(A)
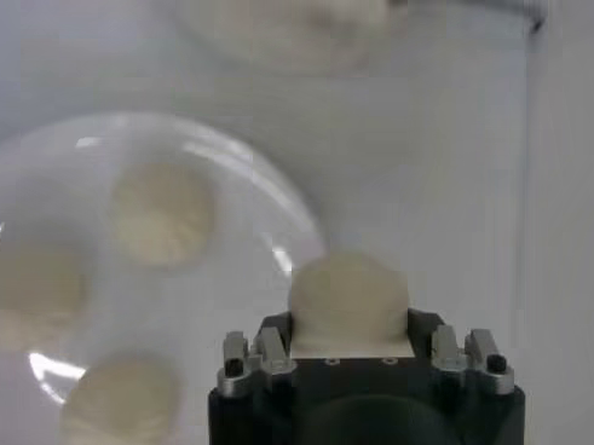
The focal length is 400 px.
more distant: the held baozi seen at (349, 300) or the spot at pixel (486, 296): spot at pixel (486, 296)
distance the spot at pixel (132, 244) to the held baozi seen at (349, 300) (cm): 21.5
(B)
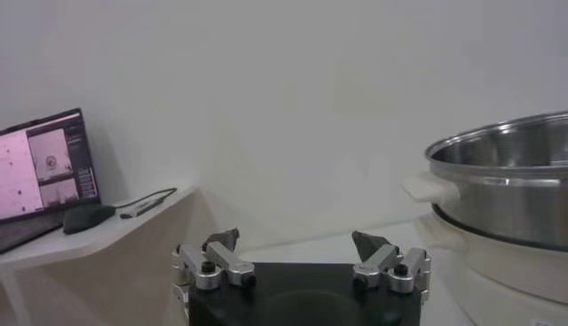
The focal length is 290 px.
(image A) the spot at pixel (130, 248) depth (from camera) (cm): 34.8
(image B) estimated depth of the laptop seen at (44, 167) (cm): 74.2
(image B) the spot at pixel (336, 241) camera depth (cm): 68.8
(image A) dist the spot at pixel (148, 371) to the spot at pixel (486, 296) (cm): 36.6
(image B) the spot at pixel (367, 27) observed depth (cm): 63.0
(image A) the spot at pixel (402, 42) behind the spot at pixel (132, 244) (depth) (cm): 8.3
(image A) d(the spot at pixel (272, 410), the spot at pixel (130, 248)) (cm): 25.2
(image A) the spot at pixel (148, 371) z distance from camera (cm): 34.9
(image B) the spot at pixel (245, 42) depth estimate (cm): 67.2
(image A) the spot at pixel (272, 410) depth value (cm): 13.7
